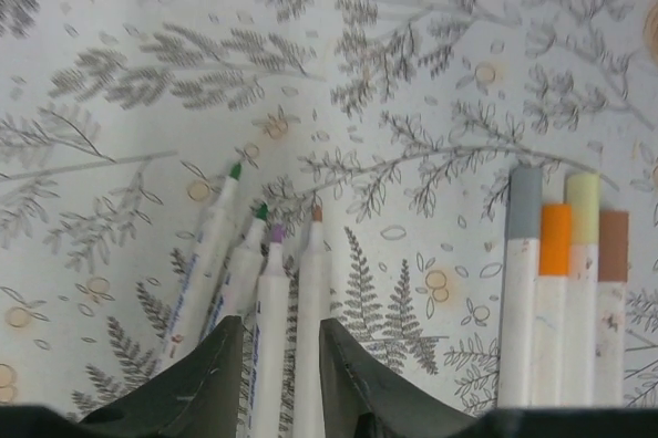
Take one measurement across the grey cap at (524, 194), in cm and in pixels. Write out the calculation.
Actual size: about 3.1 cm
Edge pixels: (523, 237), (525, 167)
Size in pixels = sqrt((525 - 523)^2 + (237 - 167)^2) = 70 px
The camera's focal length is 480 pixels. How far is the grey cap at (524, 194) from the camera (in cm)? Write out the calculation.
Distance from the camera = focal length * actual size / size in pixels = 480 * 3.1 / 70 = 21.3 cm
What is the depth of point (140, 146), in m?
0.197
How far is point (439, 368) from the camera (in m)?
0.201
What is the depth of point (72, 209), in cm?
19.4
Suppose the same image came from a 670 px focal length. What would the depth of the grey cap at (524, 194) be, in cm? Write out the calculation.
Distance from the camera = focal length * actual size / size in pixels = 670 * 3.1 / 70 = 29.7 cm
